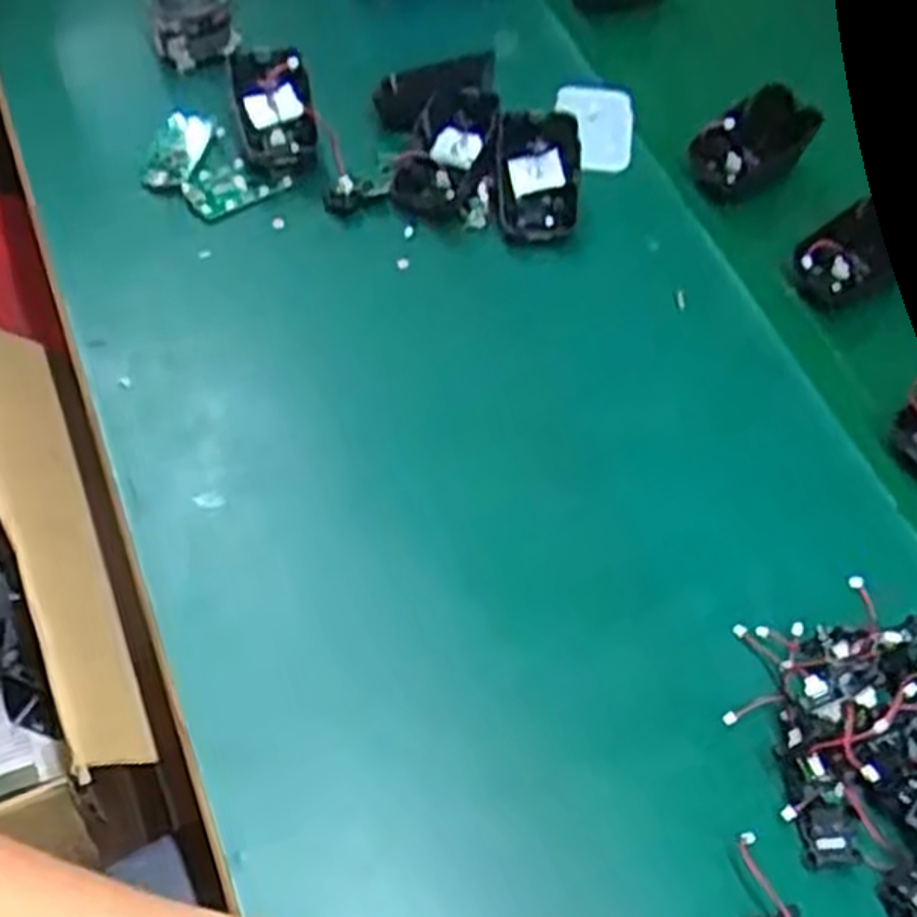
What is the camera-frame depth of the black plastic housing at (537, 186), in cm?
56.9
